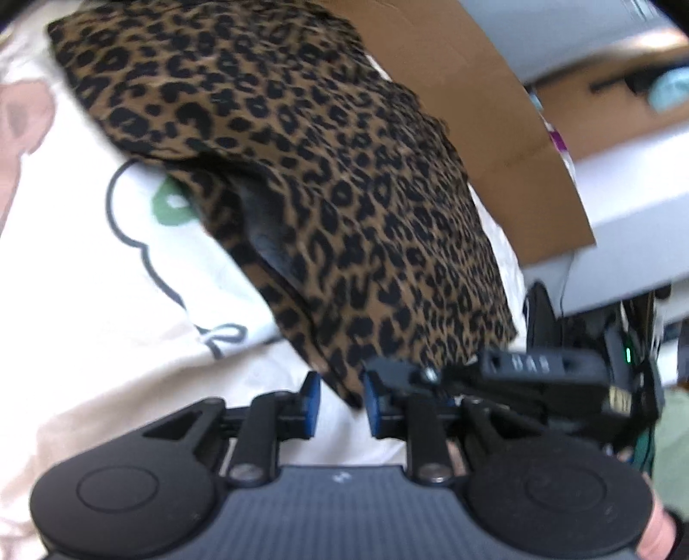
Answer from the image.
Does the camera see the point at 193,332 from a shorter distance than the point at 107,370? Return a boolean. false
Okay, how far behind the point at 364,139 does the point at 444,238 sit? about 74 millimetres
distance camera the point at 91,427 about 86 millimetres
